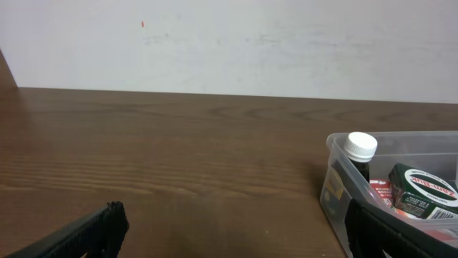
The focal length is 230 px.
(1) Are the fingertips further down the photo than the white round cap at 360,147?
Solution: Yep.
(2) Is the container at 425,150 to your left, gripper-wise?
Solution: nope
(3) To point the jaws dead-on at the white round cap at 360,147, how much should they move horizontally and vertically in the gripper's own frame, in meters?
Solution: You'd move 0.134 m to the right and 0.050 m down.
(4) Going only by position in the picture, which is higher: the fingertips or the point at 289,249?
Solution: In the picture, the fingertips appear higher than the point at 289,249.
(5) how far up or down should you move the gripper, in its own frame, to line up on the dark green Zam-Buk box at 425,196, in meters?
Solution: The gripper should go 0.101 m down.
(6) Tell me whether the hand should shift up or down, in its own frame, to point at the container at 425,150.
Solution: To aim directly at the container at 425,150, the end effector must shift, in its own frame, down.
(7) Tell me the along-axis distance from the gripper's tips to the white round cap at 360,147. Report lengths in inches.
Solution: About 5.4 in.
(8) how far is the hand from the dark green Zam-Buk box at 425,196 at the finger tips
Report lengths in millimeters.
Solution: It's 261 mm.
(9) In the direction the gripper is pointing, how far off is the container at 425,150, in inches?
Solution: 7.7 in ahead.
